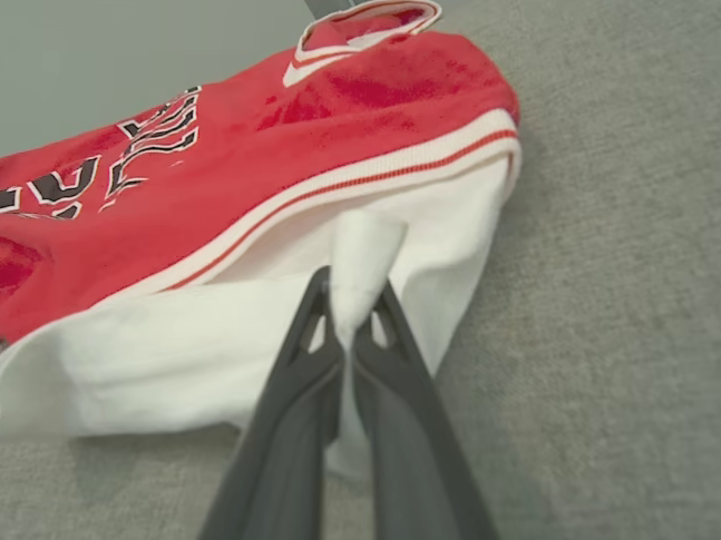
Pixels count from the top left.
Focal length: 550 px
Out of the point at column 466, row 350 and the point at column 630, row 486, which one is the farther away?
My answer is the point at column 466, row 350.
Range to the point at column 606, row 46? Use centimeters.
16.8 centimeters.
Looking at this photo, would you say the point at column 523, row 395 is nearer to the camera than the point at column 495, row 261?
yes
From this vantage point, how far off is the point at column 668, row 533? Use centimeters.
It's 8.7 centimeters away.
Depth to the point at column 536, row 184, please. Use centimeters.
14.3 centimeters, roughly.
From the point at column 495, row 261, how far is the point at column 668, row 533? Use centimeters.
Just about 6.4 centimeters.
